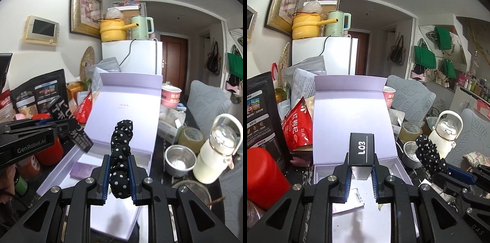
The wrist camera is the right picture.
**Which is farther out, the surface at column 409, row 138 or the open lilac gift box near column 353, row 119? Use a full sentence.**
Between the surface at column 409, row 138 and the open lilac gift box near column 353, row 119, the more distant from the lens is the surface at column 409, row 138.

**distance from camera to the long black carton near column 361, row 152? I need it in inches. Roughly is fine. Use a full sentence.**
The long black carton near column 361, row 152 has a depth from the camera of 4 in.

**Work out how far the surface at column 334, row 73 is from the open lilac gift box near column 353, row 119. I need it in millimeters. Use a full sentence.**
The direct distance between the surface at column 334, row 73 and the open lilac gift box near column 353, row 119 works out to 665 mm.

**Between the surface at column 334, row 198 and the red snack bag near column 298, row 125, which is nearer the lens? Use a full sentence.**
Of the red snack bag near column 298, row 125 and the surface at column 334, row 198, the shallower in depth is the surface at column 334, row 198.

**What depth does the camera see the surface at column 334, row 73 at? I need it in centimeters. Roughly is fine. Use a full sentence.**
The distance between the lens and the surface at column 334, row 73 is 82 cm.

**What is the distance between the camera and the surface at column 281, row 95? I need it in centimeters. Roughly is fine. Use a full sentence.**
The surface at column 281, row 95 has a depth from the camera of 37 cm.

